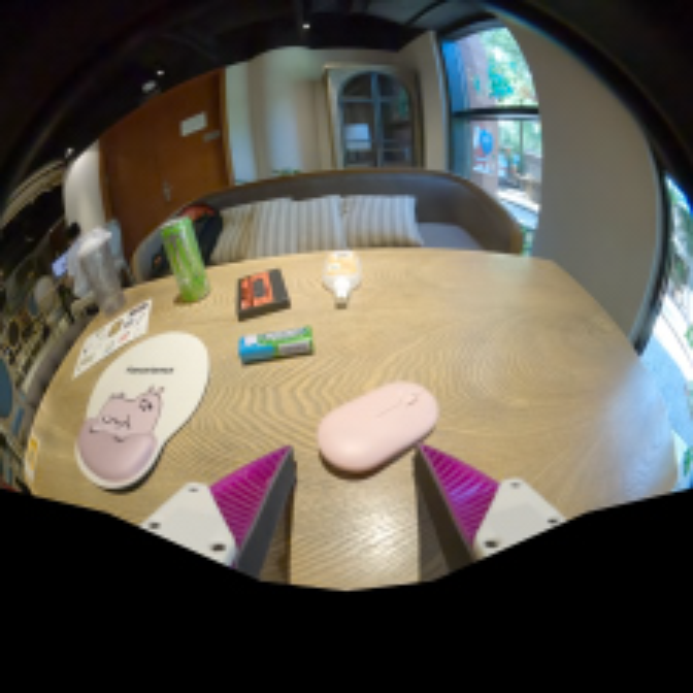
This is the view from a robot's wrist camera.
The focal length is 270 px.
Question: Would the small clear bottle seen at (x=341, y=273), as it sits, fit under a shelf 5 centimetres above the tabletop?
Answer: yep

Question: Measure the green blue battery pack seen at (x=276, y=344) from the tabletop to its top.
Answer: 2.4 centimetres

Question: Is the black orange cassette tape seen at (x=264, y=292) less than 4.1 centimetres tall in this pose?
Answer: yep

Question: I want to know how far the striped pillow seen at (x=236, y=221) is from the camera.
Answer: 123.7 centimetres

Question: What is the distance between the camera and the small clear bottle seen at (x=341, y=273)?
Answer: 38.8 centimetres

